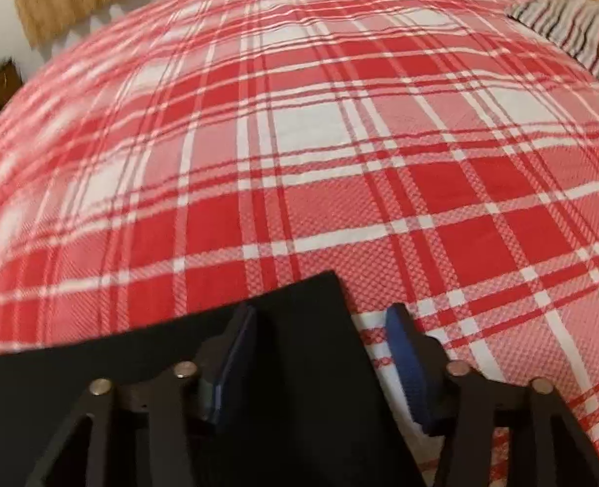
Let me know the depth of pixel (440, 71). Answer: 19.9 cm.
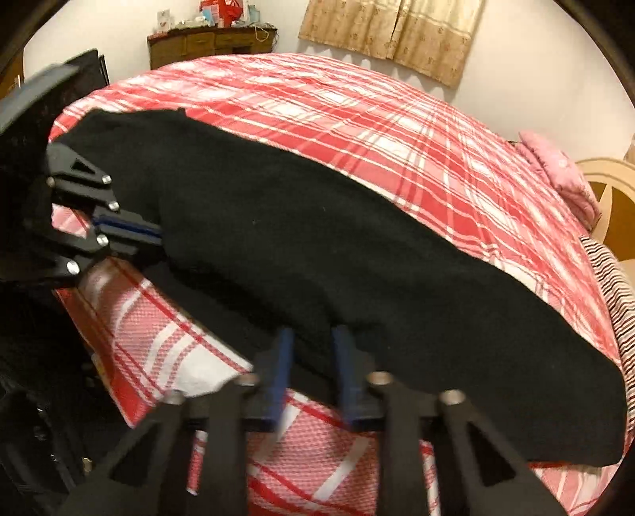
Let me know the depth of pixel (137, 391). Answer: 10.1 cm.
